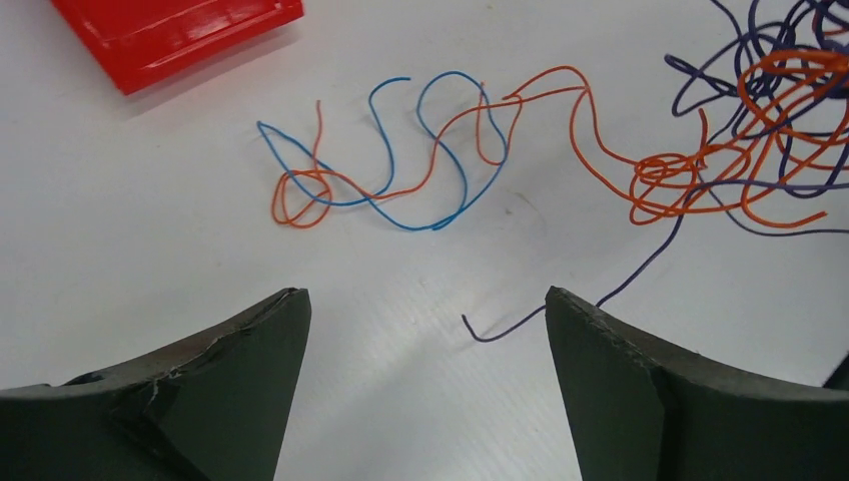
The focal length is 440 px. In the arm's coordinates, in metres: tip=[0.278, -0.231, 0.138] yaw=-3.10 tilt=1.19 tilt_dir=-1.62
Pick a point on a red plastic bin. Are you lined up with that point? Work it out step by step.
Red plastic bin: at (148, 37)
Going straight down, the gripper lands at: (390, 333)
Error right in the image ≈ -0.141 m
Error up in the image ≈ 0.150 m
Image right, in the arm's axes = (cos(yaw), sin(yaw)) = (cos(-3.10), sin(-3.10)) = (-0.999, -0.042)
Image up, in the arm's axes = (-sin(yaw), cos(yaw)) = (0.042, -0.999)
Move = error right × image right + error up × image up = -0.141 × (-0.999, -0.042) + 0.150 × (0.042, -0.999) = (0.147, -0.144) m
New position = tip + move = (0.278, -0.231) + (0.147, -0.144) = (0.425, -0.375) m
Length of the move = √(0.147² + (-0.144)²) = 0.206 m
Lined up (within 0.02 m)? 0.206 ≥ 0.02, so no
